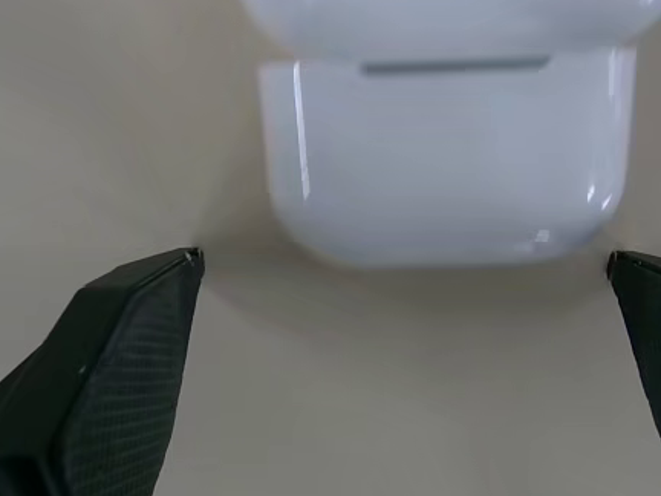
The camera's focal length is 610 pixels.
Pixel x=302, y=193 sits 82 mm from the camera.
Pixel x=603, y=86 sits 73 mm from the camera.
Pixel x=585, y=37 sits 69 mm from the camera.
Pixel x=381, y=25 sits 68 mm from the camera.
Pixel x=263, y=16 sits 72 mm from the camera.
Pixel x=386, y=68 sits 71 mm from the camera.
